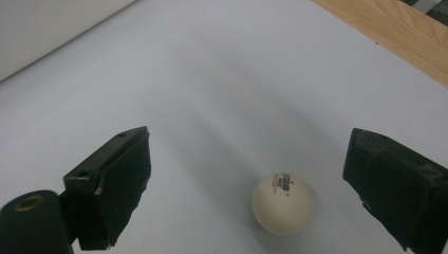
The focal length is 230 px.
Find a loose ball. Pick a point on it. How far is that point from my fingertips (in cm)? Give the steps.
Where the fingertips would meet: pixel (241, 140), depth: about 11.2 cm
Loose ball: pixel (284, 204), depth: about 14.1 cm
Forward = object depth - fingertip depth = 14.1 - 11.2 = 2.9 cm
Right of the fingertips: about 2.9 cm
Down from the fingertips: about 4.1 cm
Straight-line distance = sqrt(forward^2 + right^2 + down^2) = sqrt(2.9^2 + 2.9^2 + 4.1^2) = 5.8 cm
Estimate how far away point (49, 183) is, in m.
0.188
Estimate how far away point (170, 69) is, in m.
0.226
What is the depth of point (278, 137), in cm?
19.8
